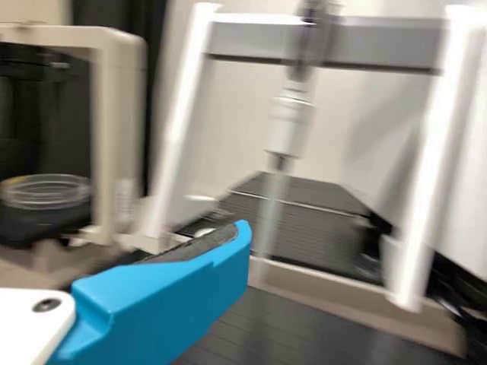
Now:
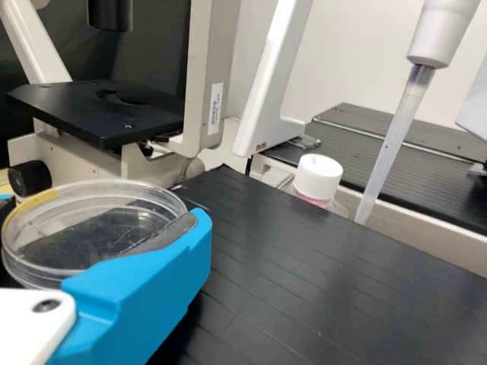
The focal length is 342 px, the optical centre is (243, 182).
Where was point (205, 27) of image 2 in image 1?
[106, 137]
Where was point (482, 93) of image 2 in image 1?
[350, 160]
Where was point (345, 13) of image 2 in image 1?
[252, 94]
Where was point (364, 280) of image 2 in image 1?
[241, 336]
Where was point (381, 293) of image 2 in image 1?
[253, 344]
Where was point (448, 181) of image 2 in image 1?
[332, 235]
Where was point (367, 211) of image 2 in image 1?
[260, 273]
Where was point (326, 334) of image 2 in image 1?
out of view
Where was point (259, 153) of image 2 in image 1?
[173, 232]
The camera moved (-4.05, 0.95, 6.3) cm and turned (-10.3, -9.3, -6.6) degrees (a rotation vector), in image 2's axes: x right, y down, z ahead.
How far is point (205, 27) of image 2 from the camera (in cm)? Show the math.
In image 1: (106, 137)
Lens distortion: small
Corrected for the turn = (106, 137) rotated by (10.3, 9.3, 6.6) degrees = (172, 64)
Shift in y = 64 - 27 = 37 px
Pixels from centre = 64 - 182 = -118 px
Depth = (focal length × move down - pixels from centre × move ahead) / shift = (342 × 0.95 - (-118) × 6.3) / 37 = (324.9 - (-743.4)) / 37 = 1068.3 / 37 = 28.9 cm
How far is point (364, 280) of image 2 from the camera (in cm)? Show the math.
In image 1: (241, 336)
Lens distortion: small
Corrected for the turn = (241, 336) rotated by (10.3, 9.3, 6.6) degrees = (282, 270)
Shift in x = 282 - 364 = -82 px
Pixels from centre = 282 - 243 = 39 px
Depth = (focal length × move right - pixels from centre × move ahead) / shift = (342 × (-4.05) - 39 × 6.3) / (-82) = (-1385.1 - 245.7) / (-82) = -1630.8 / (-82) = 19.9 cm
